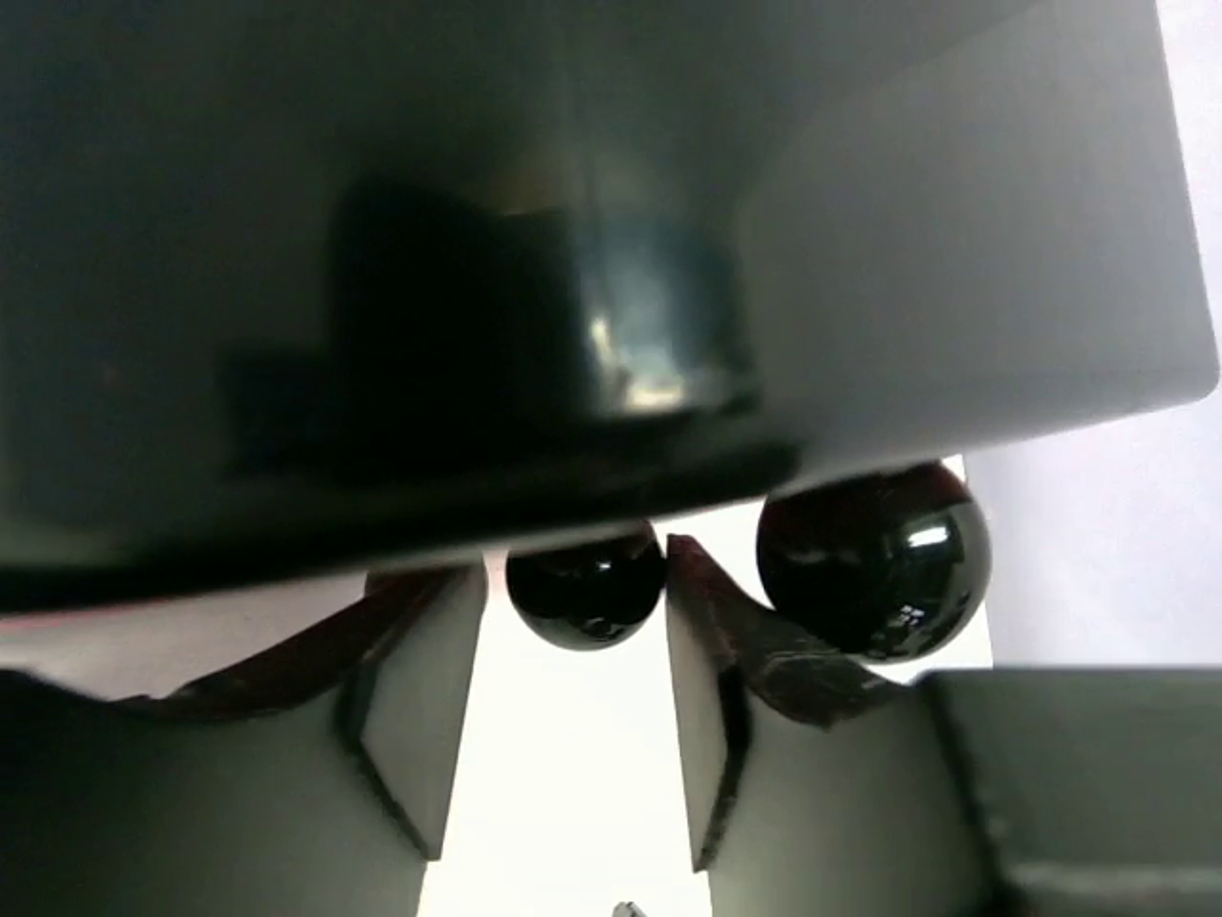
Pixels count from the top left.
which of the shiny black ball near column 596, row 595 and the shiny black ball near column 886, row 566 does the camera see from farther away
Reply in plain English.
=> The shiny black ball near column 596, row 595 is further.
